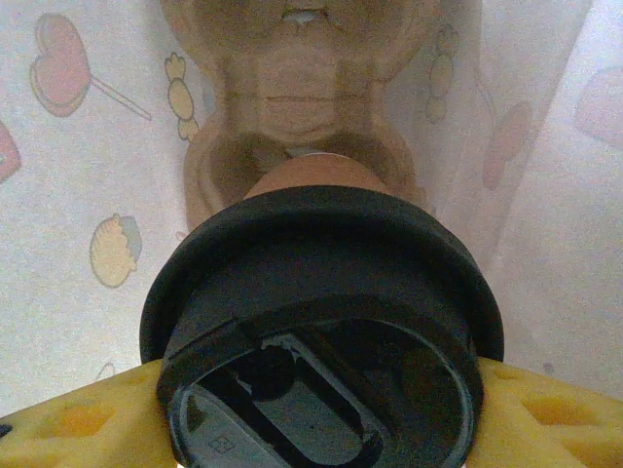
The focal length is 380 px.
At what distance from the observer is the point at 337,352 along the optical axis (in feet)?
0.228

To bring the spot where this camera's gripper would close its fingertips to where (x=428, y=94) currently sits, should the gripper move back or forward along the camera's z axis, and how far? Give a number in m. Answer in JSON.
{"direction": "forward", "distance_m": 0.101}

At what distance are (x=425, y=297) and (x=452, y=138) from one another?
15.5 centimetres

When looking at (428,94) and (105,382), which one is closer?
(105,382)

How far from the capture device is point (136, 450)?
0.229 ft

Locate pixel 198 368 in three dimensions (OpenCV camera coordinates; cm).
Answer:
(-2.1, 2.4, 6.8)

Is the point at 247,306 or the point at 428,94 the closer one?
the point at 247,306

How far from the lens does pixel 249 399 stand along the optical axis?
7.3cm

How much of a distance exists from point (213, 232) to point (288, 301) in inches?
0.96

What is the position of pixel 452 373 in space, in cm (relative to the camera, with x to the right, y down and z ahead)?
(2.6, 2.6, 7.1)

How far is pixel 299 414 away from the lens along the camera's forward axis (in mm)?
74

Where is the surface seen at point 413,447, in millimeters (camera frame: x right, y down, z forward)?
(20, 44, 78)

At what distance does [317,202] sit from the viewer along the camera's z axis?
7.7 centimetres

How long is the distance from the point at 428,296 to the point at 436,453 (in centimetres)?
3.5

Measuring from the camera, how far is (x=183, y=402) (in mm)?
72

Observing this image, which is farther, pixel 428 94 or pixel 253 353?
pixel 428 94

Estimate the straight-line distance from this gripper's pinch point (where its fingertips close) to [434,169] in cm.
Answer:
15.3

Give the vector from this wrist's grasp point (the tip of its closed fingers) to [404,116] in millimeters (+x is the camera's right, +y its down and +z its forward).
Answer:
(46, -97, 107)

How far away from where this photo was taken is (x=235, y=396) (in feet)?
0.237

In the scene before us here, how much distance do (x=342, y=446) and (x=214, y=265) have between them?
46 millimetres

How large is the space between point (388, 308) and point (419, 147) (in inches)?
6.33

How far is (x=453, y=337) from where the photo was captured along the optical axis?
0.068 m

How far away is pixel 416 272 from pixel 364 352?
19mm

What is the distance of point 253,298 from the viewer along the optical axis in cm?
6.8

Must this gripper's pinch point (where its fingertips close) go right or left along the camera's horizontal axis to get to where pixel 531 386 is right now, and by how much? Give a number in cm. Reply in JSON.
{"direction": "right", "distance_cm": 4.2}
